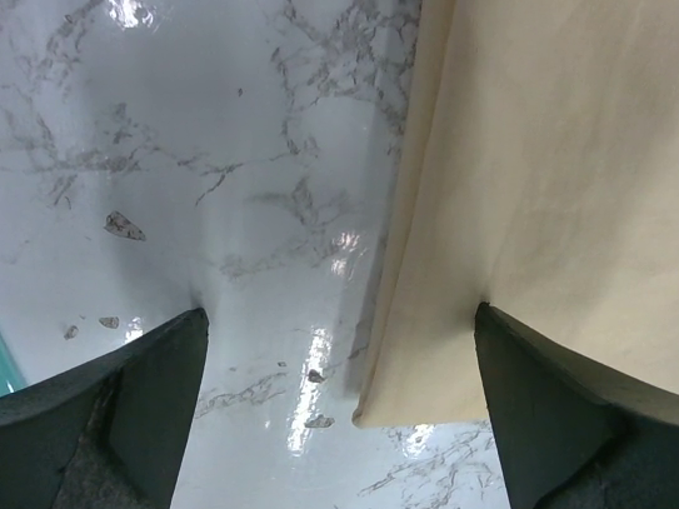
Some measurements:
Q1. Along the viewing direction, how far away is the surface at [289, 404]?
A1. 18.0 centimeters, roughly.

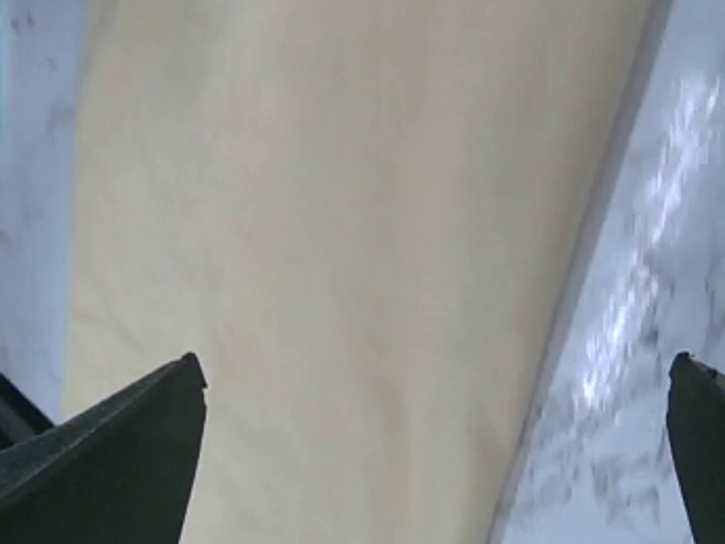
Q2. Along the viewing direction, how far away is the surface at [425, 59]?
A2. 24.2 centimeters, roughly.

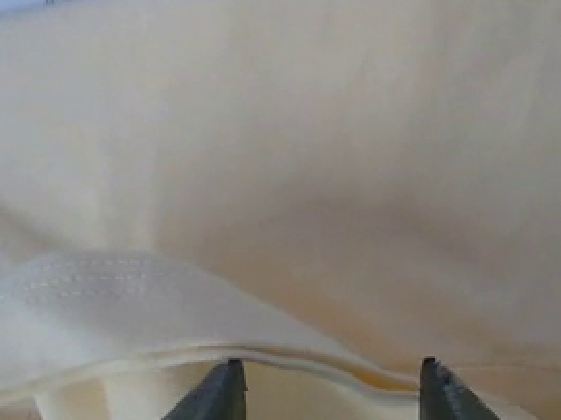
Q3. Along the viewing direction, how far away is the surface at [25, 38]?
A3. 27.1 centimeters, roughly.

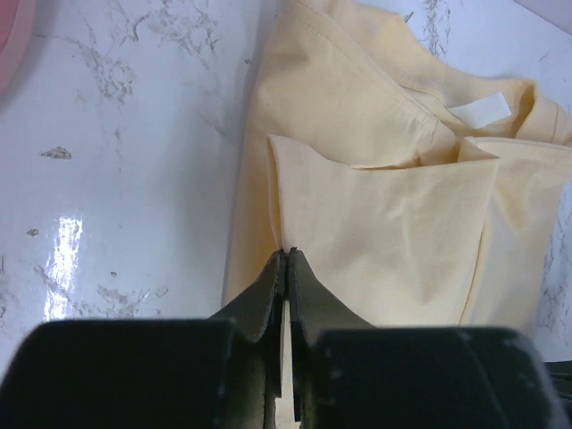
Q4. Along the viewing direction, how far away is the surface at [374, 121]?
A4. 20.8 centimeters, roughly.

